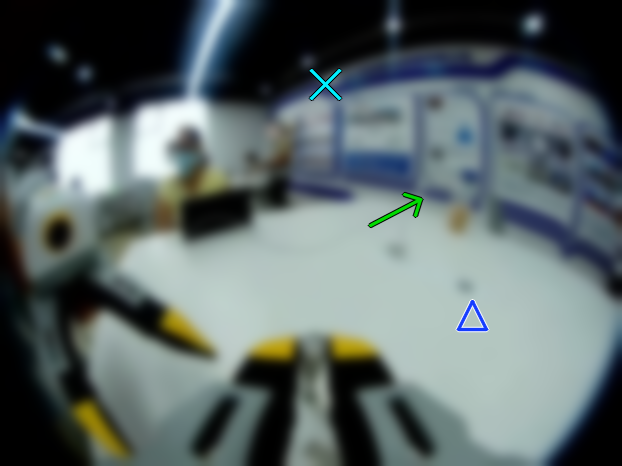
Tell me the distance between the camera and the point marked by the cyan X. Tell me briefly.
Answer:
8.5 ft, roughly.
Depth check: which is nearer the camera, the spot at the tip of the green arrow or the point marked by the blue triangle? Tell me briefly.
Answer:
Closer: the point marked by the blue triangle
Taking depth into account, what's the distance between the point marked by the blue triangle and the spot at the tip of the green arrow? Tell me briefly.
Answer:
Roughly 6.8 ft.
